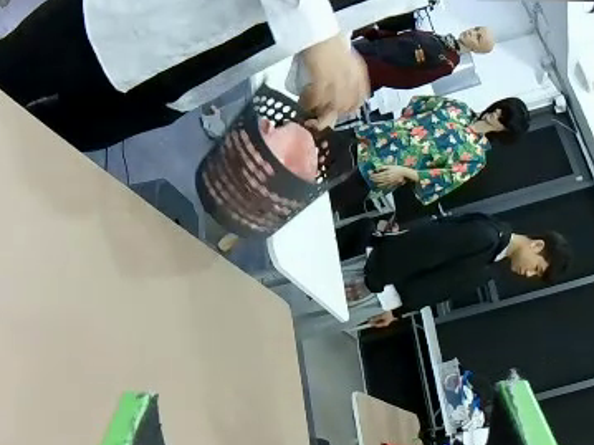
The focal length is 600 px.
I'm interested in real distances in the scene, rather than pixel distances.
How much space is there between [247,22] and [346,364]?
3.55 metres

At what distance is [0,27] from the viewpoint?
1.91m

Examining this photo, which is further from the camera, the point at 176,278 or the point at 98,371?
the point at 176,278

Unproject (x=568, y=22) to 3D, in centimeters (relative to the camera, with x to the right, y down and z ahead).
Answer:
(185.2, -139.3, 368.6)

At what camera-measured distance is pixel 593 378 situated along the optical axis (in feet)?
13.73

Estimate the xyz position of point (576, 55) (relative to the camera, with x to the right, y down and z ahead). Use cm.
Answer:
(207.7, -126.4, 403.7)

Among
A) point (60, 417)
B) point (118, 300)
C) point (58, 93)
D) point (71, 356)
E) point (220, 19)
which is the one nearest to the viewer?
point (60, 417)

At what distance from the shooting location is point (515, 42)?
14.584ft

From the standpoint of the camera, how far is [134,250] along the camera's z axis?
835 mm

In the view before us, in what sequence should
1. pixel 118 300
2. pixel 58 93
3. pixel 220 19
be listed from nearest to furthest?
pixel 118 300 < pixel 220 19 < pixel 58 93

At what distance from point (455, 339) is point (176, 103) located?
4.23 meters

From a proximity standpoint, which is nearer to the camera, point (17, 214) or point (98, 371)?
point (17, 214)

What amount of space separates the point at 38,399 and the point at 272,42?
0.60 metres

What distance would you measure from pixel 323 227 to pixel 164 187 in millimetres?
526

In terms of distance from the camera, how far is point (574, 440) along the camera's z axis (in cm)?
406.4

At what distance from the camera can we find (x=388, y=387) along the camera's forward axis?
421.1 centimetres

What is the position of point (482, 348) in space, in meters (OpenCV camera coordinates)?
(1.495, 1.018, 4.626)

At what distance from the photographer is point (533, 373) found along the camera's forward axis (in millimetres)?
4390

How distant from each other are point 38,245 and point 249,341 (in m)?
0.56

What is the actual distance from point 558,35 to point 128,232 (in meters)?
3.93

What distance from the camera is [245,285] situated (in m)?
1.18

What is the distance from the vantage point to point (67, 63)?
88.5 cm

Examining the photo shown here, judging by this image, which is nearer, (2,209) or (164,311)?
(2,209)
